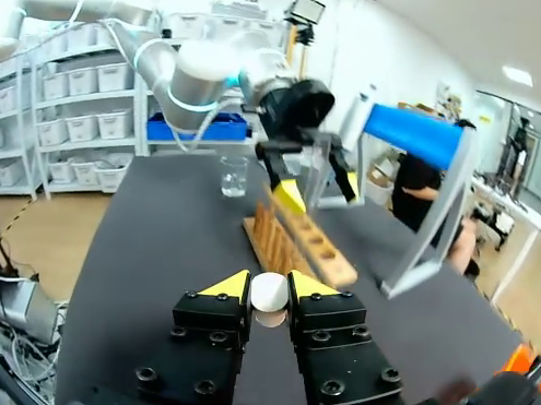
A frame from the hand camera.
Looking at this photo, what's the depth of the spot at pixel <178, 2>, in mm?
Somewhere near 1513 millimeters.

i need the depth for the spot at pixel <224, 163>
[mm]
The depth is 515 millimeters.

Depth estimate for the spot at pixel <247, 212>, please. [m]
Roughly 0.499 meters.

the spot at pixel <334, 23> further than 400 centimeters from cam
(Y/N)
N.

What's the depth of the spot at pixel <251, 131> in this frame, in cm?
Depth: 203.2 centimeters.

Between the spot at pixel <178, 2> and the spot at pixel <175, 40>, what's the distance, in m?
The distance is about 0.791 meters.

